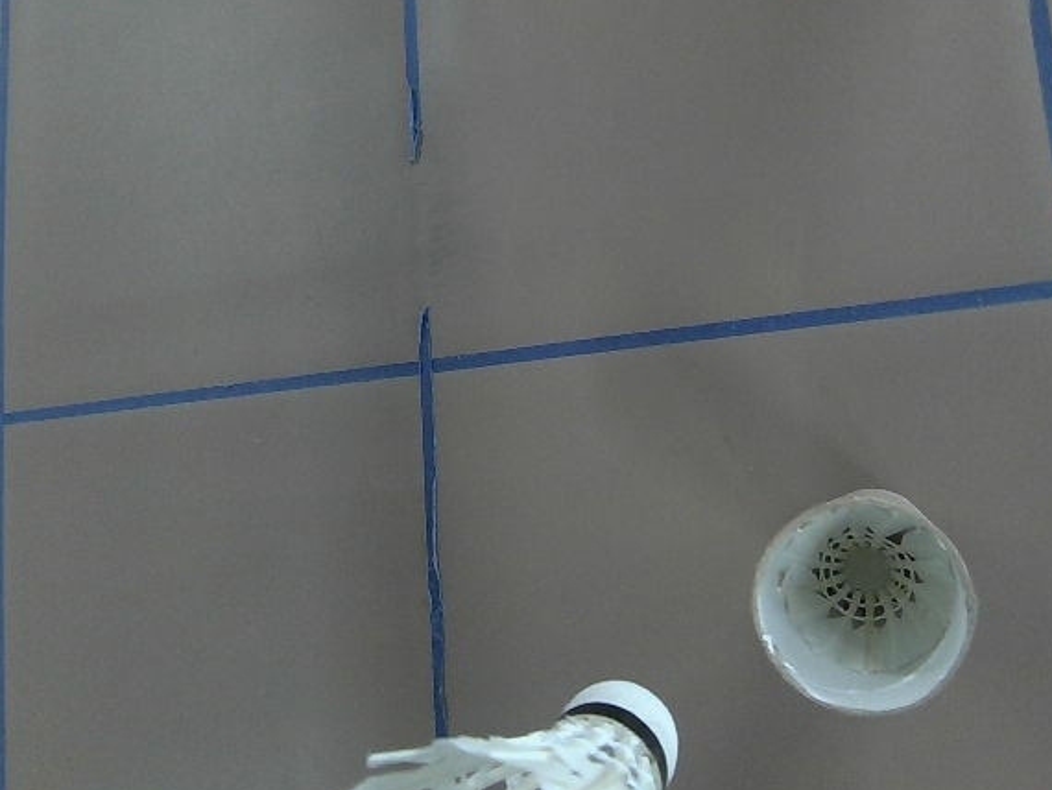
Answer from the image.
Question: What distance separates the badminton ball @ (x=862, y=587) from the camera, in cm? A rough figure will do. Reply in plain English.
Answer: Relative to the camera, the badminton ball @ (x=862, y=587) sits at a depth of 48 cm.

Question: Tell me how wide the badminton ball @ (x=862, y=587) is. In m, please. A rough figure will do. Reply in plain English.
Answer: The real-world width of the badminton ball @ (x=862, y=587) is close to 0.12 m.

